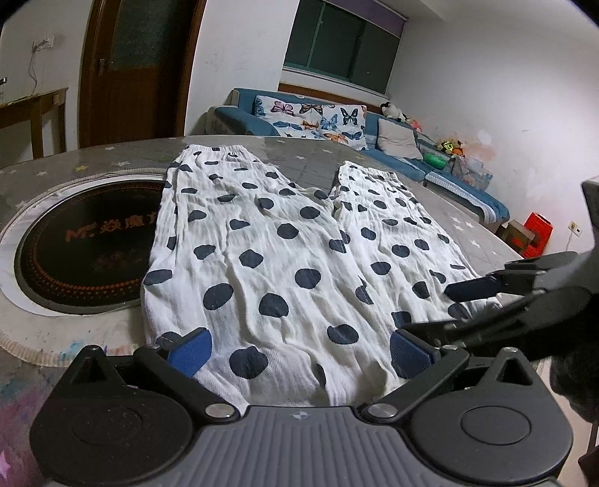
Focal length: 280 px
Give a pixel on the dark brown wooden door, and its distance along the optical axis in centimetres.
(139, 71), 150 centimetres
Is a round black insert in the frame? Answer yes or no.
yes
Do you have the trousers in sight? Answer yes or no.
yes
Next: the point at (446, 278) or the point at (218, 54), which is closer to the camera?
the point at (446, 278)
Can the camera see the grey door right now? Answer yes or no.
no
